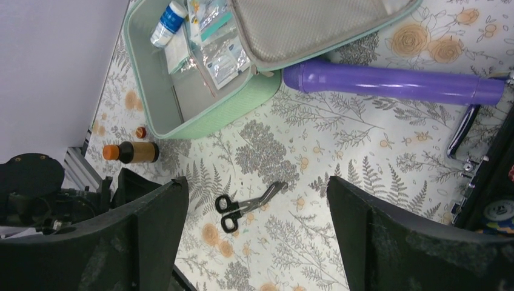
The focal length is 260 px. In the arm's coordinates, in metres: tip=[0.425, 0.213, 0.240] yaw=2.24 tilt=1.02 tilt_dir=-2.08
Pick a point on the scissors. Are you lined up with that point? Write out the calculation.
Scissors: at (236, 208)
Spot straight below the gripper: (351, 166)
Offset right in the picture ≈ -0.190 m
Offset up in the picture ≈ -0.074 m
Picture right, in the arm's axes = (cos(yaw), sin(yaw)) = (cos(2.24), sin(2.24)) = (-0.620, 0.784)
Picture up, in the arm's axes = (-sin(yaw), cos(yaw)) = (-0.784, -0.620)
Move = offset right × picture right + offset up × picture up = -0.190 × (-0.620, 0.784) + (-0.074) × (-0.784, -0.620) = (0.176, -0.103) m
New position = tip + move = (0.425, 0.213) + (0.176, -0.103) = (0.601, 0.110) m
Length of the move = √(0.176² + (-0.103)²) = 0.204 m
Lined up (within 0.02 m)? 0.204 ≥ 0.02, so no
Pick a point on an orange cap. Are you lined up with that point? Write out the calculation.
Orange cap: at (111, 150)
Spot straight below the gripper: (351, 166)
Offset right in the picture ≈ -0.400 m
Offset up in the picture ≈ 0.027 m
Picture right, in the arm's axes = (cos(yaw), sin(yaw)) = (cos(2.24), sin(2.24)) = (-0.620, 0.784)
Picture up, in the arm's axes = (-sin(yaw), cos(yaw)) = (-0.784, -0.620)
Move = offset right × picture right + offset up × picture up = -0.400 × (-0.620, 0.784) + 0.027 × (-0.784, -0.620) = (0.227, -0.330) m
New position = tip + move = (0.425, 0.213) + (0.227, -0.330) = (0.652, -0.117) m
Length of the move = √(0.227² + (-0.330)²) = 0.401 m
Lined up (within 0.02 m)? 0.401 ≥ 0.02, so no
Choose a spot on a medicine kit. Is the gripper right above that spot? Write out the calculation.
Medicine kit: at (286, 31)
Spot straight below the gripper: (351, 166)
Offset right in the picture ≈ -0.057 m
Offset up in the picture ≈ 0.165 m
Picture right, in the arm's axes = (cos(yaw), sin(yaw)) = (cos(2.24), sin(2.24)) = (-0.620, 0.784)
Picture up, in the arm's axes = (-sin(yaw), cos(yaw)) = (-0.784, -0.620)
Move = offset right × picture right + offset up × picture up = -0.057 × (-0.620, 0.784) + 0.165 × (-0.784, -0.620) = (-0.094, -0.147) m
New position = tip + move = (0.425, 0.213) + (-0.094, -0.147) = (0.331, 0.066) m
Length of the move = √((-0.094)² + (-0.147)²) = 0.174 m
Lined up (within 0.02 m)? 0.174 ≥ 0.02, so no
